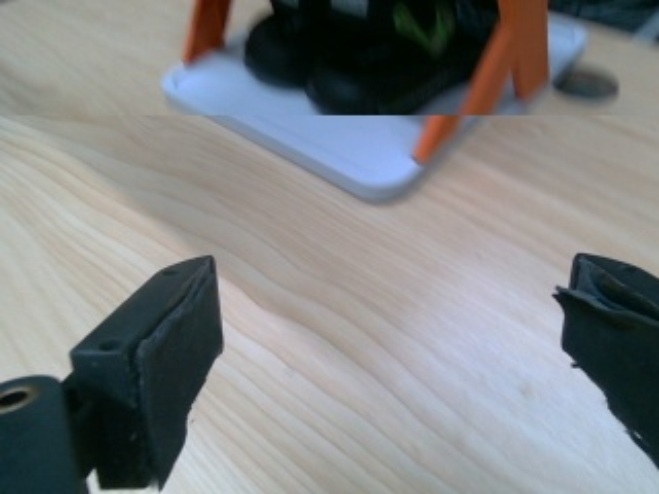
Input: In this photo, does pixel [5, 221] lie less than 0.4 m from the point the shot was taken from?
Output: yep
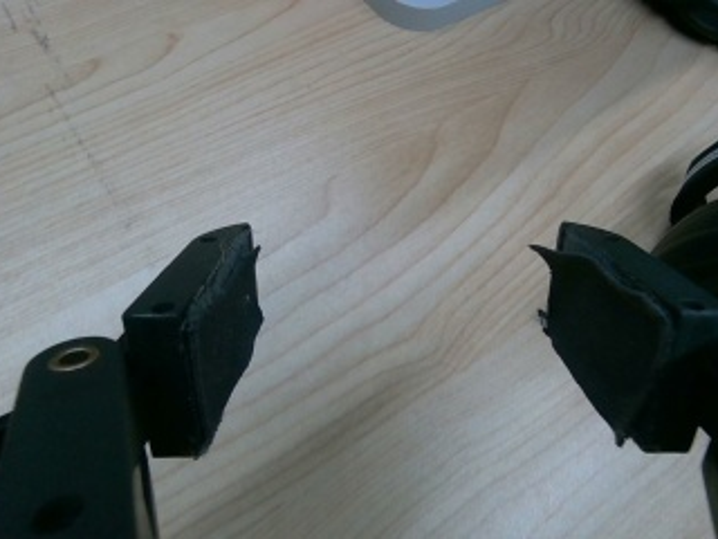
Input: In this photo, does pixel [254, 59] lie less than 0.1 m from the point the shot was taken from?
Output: nope
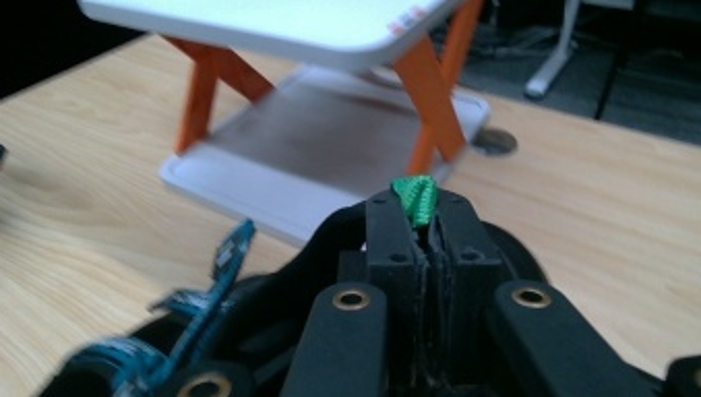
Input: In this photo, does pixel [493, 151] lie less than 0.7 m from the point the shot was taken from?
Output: yep
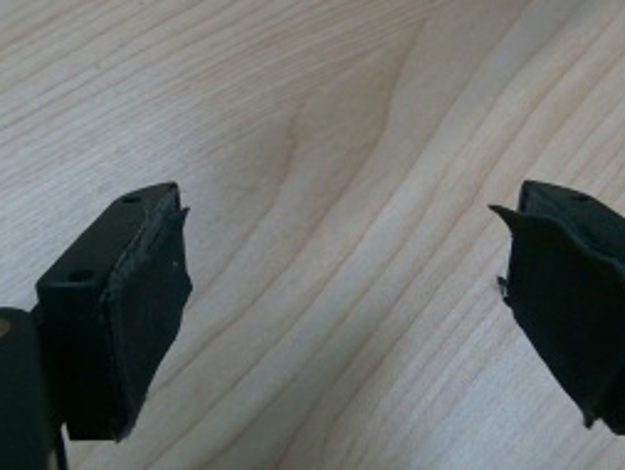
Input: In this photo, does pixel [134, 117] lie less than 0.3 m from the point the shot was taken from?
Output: yep
